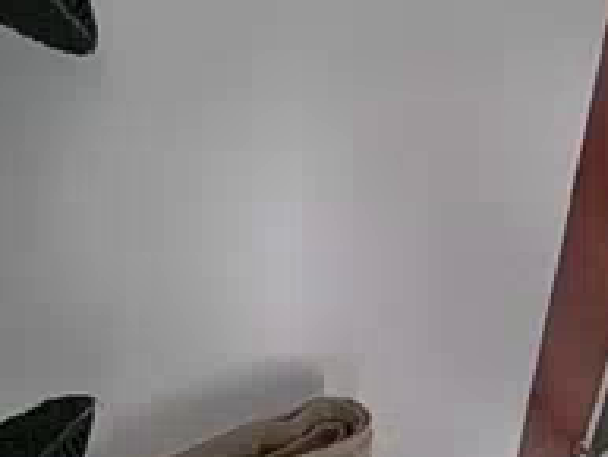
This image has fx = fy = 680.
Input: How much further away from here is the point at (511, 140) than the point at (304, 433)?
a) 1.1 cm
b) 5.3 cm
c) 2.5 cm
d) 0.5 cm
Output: b
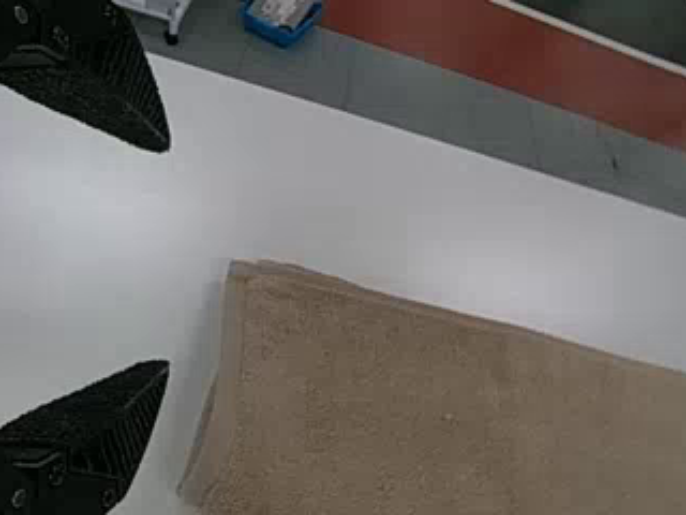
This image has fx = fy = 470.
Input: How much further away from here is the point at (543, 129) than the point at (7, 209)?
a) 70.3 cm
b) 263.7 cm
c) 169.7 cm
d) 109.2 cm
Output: c
